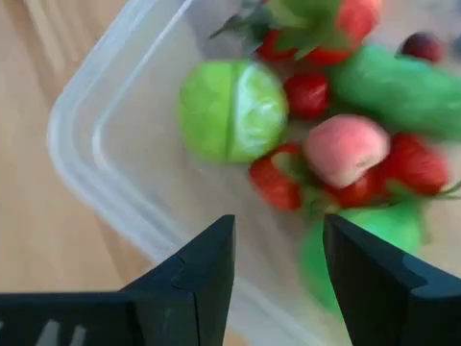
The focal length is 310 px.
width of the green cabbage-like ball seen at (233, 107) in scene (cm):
4.7
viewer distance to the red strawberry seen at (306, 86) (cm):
14.4
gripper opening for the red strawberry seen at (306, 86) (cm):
2.0
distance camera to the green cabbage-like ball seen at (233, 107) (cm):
13.1
